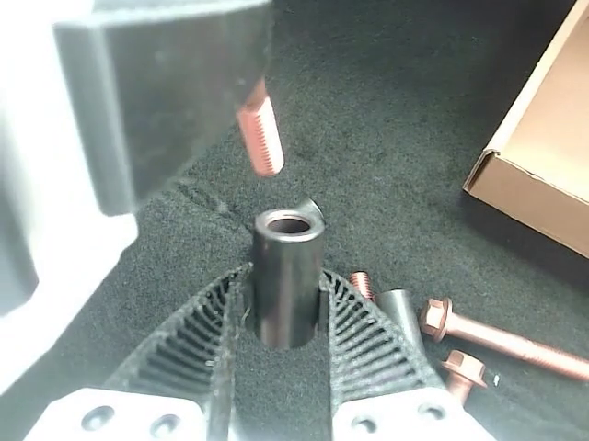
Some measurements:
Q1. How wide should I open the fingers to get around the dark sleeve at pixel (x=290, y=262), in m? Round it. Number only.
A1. 0.02

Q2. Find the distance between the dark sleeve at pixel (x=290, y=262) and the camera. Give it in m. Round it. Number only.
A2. 0.11

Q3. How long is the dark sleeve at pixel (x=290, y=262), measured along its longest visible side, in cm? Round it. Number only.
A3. 4

